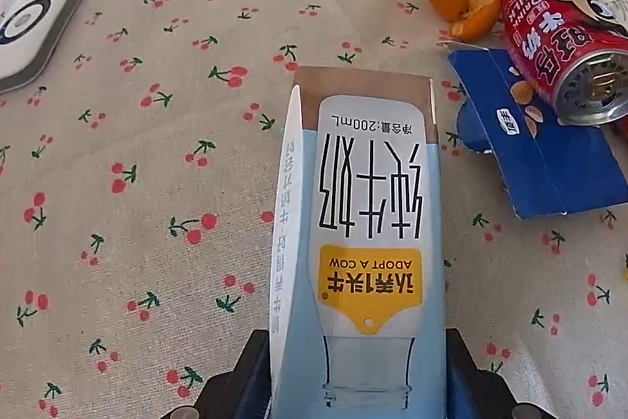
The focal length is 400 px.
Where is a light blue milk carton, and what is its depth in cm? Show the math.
Pixel: (356, 271)
Edge pixels: (271, 261), (442, 263)
Size in pixels = √((442 - 271)² + (263 - 261)²) = 171 px
Real size ≈ 4.5 cm
Depth = focal length · real size / size in pixels = 400 · 4.5 / 171 = 10.5 cm
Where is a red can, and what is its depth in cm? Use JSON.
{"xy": [571, 47], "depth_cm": 12.5}
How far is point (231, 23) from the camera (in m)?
0.175
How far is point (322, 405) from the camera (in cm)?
8.9
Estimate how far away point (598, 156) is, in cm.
15.2
